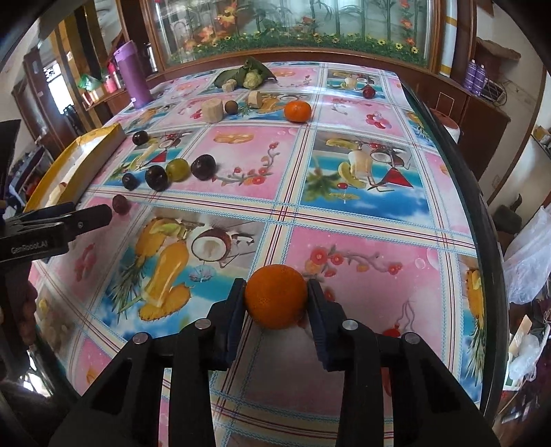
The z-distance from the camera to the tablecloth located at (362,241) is 148 millimetres.
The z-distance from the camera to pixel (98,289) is 139 millimetres.
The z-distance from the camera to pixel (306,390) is 92 millimetres.
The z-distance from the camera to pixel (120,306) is 130 millimetres.
